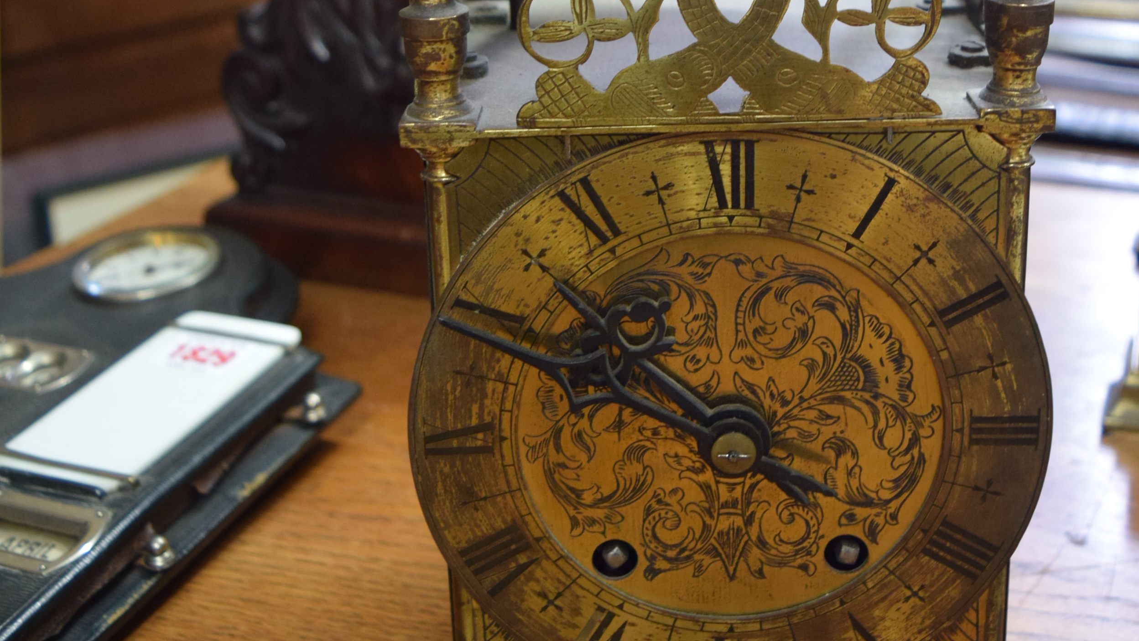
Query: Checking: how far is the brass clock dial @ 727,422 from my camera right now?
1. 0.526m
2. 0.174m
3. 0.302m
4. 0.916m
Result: 1. 0.526m
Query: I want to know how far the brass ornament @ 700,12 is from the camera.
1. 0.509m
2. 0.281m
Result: 1. 0.509m
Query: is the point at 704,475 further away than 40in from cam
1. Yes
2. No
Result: 2. No
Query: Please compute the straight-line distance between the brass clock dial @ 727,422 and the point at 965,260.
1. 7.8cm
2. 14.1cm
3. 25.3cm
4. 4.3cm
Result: 1. 7.8cm
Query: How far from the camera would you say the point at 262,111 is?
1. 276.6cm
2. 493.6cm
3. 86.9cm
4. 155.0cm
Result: 3. 86.9cm
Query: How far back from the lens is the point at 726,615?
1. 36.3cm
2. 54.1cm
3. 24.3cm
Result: 2. 54.1cm
